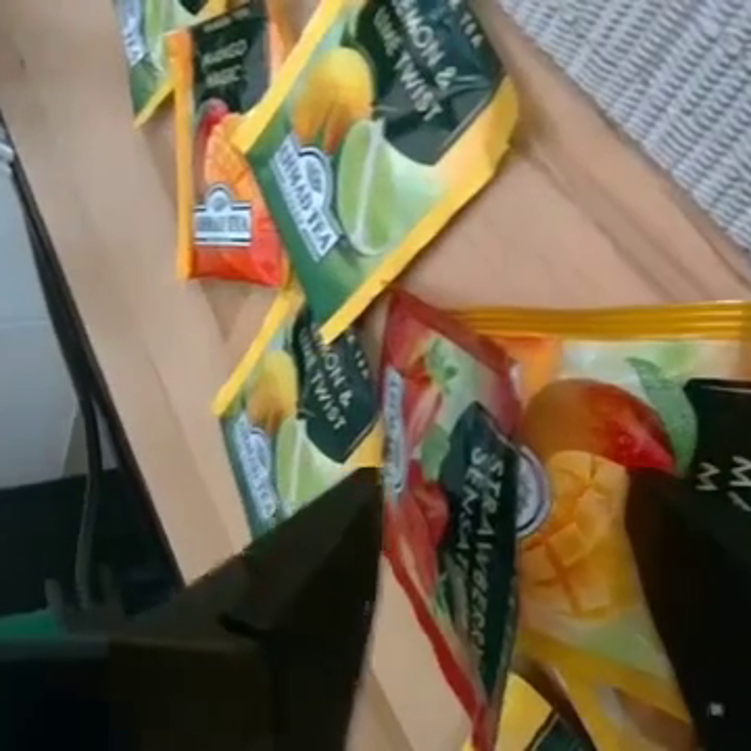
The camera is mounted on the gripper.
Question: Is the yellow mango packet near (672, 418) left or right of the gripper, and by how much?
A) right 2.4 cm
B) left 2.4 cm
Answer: A)

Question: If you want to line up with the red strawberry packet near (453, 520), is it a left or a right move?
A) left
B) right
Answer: A)

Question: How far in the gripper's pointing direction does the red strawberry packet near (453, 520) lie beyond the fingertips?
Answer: 0.7 cm

